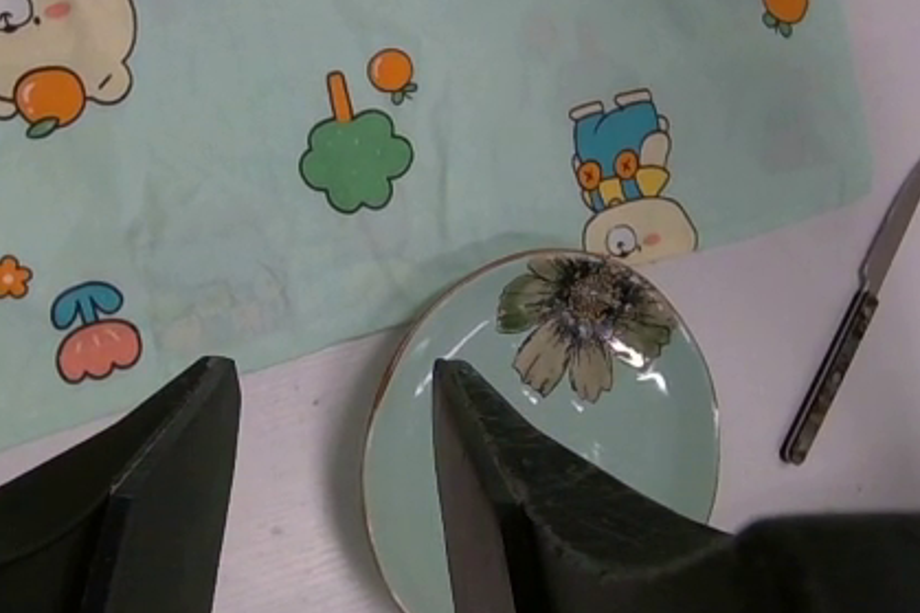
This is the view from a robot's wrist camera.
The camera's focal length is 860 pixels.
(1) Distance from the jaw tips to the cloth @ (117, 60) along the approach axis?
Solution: ~7.7 inches
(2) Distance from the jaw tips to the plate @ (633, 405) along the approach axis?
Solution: ~5.7 inches
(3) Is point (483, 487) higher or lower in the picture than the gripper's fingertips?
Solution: Lower
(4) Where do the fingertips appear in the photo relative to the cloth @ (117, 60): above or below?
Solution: Below
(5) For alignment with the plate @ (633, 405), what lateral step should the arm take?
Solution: Right by 5.7 inches
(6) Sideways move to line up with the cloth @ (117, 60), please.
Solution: Left by 3.5 inches
